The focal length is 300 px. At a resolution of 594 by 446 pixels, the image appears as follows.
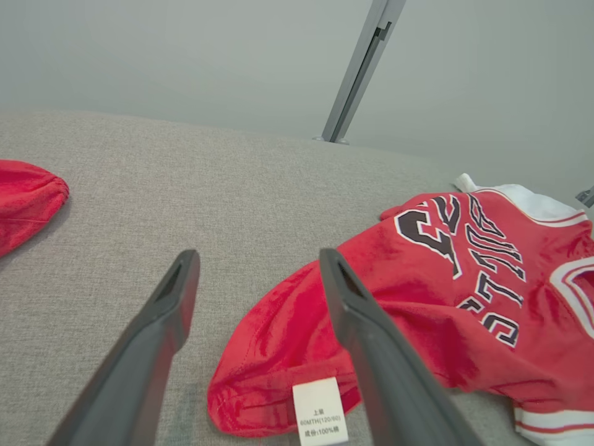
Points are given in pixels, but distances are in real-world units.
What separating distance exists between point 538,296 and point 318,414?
26.9 centimetres

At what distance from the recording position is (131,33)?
535 mm

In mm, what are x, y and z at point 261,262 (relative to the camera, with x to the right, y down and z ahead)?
(-30, 33, 250)

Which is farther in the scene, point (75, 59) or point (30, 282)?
point (75, 59)

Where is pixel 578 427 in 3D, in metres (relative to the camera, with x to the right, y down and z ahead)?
(0.201, 0.145, 0.215)

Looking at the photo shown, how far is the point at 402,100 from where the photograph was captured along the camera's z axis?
775mm

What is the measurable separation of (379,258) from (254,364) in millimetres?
121

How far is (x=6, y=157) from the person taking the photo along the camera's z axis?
26.4 centimetres

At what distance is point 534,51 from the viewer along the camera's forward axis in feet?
2.471

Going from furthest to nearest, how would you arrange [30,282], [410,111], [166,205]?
[410,111] > [166,205] > [30,282]

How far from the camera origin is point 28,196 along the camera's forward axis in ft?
0.621

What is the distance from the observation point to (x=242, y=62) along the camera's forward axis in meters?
0.623

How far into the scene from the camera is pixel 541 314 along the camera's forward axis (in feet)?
0.963

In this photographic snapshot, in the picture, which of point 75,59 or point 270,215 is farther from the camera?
point 75,59

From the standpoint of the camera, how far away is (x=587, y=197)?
3.702 ft

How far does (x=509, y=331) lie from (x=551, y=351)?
50 mm

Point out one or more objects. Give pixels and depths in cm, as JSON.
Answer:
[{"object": "garment", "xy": [427, 291], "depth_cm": 22.1}]

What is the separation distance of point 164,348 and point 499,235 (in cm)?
36.1
